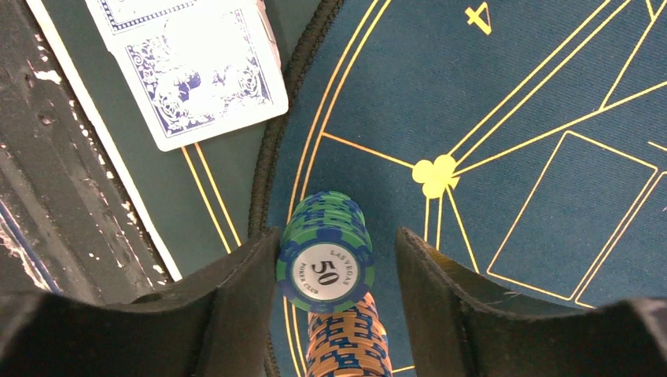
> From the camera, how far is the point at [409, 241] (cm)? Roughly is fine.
roughly 12 centimeters
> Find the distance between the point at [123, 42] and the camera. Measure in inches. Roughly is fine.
roughly 6 inches
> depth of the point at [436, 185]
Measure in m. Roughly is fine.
roughly 0.18 meters
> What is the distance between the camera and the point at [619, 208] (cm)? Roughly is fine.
roughly 19 centimeters
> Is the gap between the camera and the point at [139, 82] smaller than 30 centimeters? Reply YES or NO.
YES
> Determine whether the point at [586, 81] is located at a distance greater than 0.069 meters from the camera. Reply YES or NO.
YES
